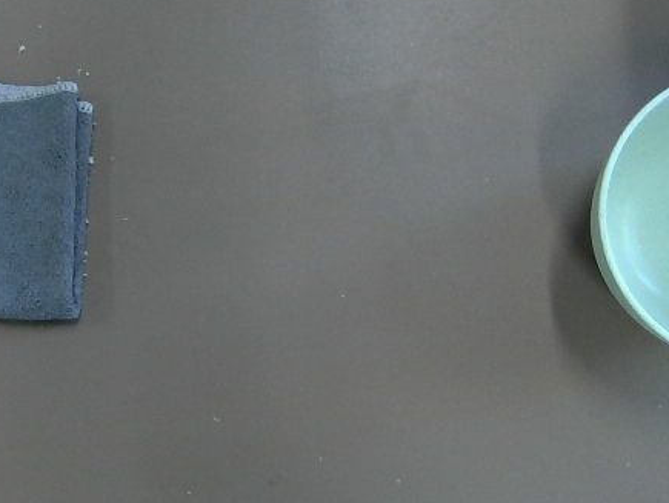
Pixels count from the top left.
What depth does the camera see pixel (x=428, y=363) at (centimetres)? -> Approx. 36.7 cm
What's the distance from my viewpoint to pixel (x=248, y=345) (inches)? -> Approx. 14.4 in
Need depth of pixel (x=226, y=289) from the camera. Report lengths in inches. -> Approx. 14.5 in
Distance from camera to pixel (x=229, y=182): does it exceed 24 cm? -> Yep
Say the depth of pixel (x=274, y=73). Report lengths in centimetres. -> Approx. 38.3 cm
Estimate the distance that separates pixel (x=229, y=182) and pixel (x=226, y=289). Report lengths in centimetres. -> Approx. 5.7 cm
